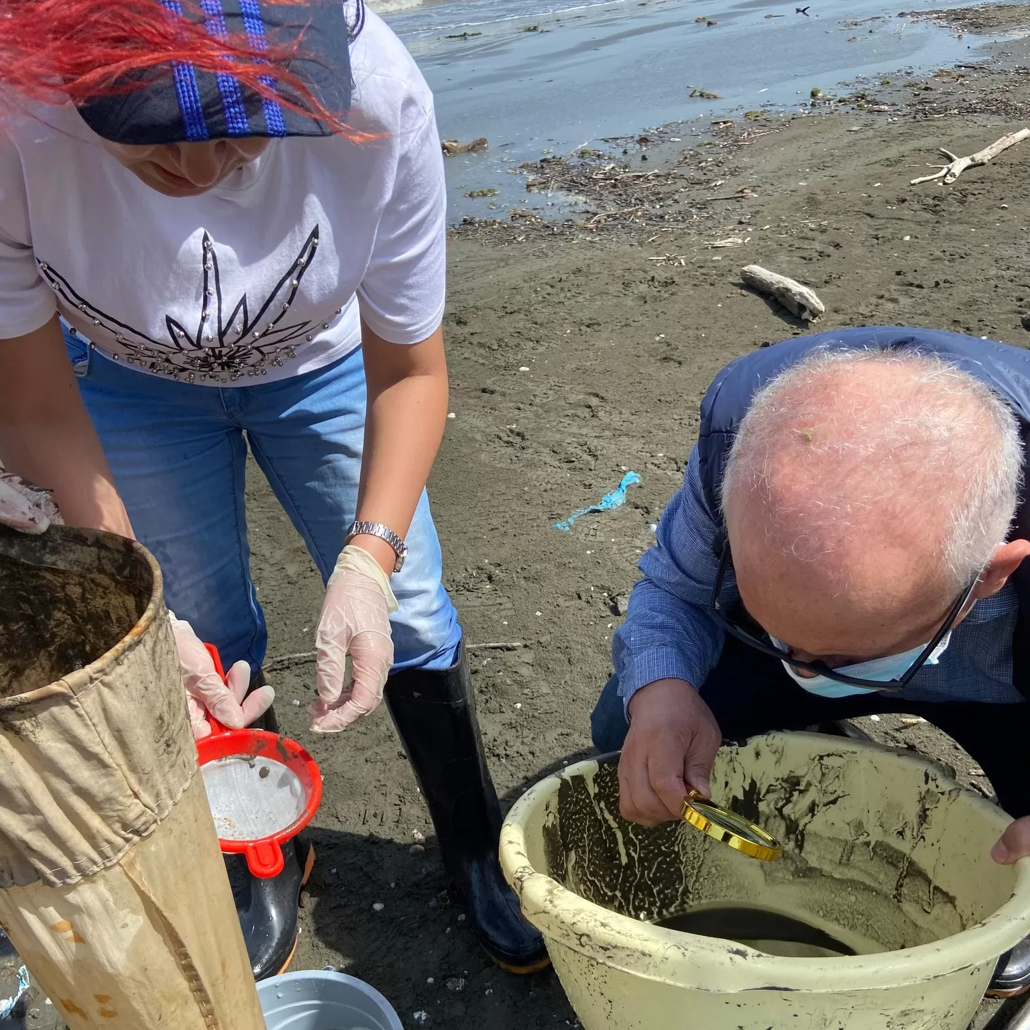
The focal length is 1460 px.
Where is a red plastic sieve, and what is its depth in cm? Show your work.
Pixel: (257, 790)
Opposite edges: (211, 644), (281, 870)
Span in the image = sqrt((281 - 211)^2 + (870 - 644)^2) = 237 px
Physical span: about 22.1 cm
Depth = focal length * physical span / span in the image = 1460 * 22.1 / 237 = 136.1 cm
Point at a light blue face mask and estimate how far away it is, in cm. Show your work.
Pixel: (862, 670)
Opposite edges: (794, 680), (947, 649)
Span in the image = sqrt((947 - 794)^2 + (680 - 649)^2) = 156 px
Physical span: about 12.6 cm
Depth = focal length * physical span / span in the image = 1460 * 12.6 / 156 = 117.9 cm
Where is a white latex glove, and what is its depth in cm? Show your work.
Pixel: (355, 639)
Opposite edges: (337, 731), (363, 550)
Span in the image = sqrt((363 - 337)^2 + (731 - 550)^2) = 183 px
Physical span: about 16.3 cm
Depth = focal length * physical span / span in the image = 1460 * 16.3 / 183 = 130.0 cm
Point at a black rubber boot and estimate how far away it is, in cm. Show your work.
Pixel: (463, 807)
Opposite edges: (419, 670), (515, 970)
Span in the image = sqrt((515 - 419)^2 + (970 - 670)^2) = 315 px
Physical span: about 32.5 cm
Depth = focal length * physical span / span in the image = 1460 * 32.5 / 315 = 150.6 cm
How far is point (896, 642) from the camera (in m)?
1.133
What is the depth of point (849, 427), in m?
1.088
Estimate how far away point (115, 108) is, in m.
1.002
